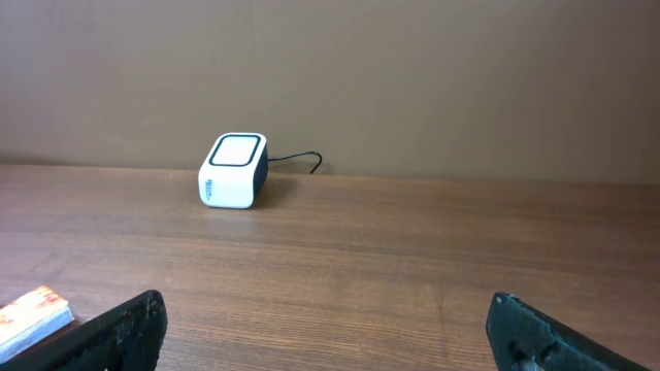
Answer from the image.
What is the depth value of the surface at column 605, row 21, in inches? 18.6 inches
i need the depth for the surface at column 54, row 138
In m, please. 0.703 metres
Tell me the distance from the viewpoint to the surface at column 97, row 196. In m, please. 0.573 metres
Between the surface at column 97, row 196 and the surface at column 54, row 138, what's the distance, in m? 0.254 metres
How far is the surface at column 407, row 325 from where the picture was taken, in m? 0.315 metres
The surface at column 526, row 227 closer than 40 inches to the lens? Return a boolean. True
